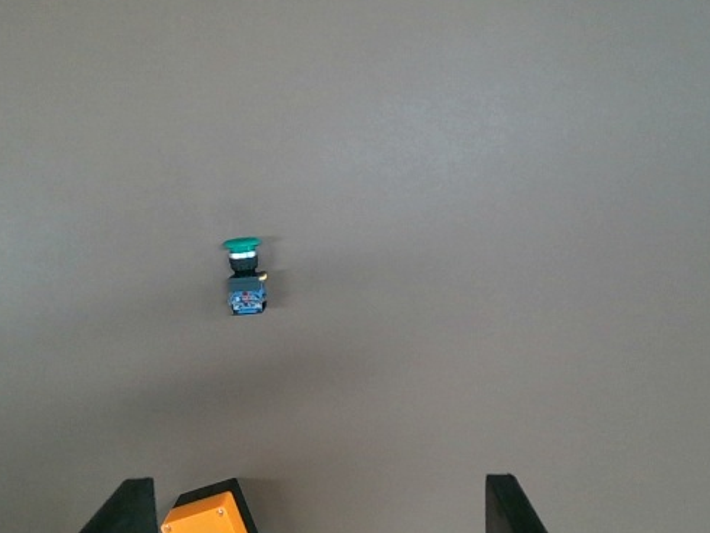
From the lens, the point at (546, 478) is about 63.7 cm away.
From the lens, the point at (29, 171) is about 59.4 cm away.
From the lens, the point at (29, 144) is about 59.1 cm away.
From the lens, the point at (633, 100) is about 58.7 cm away.
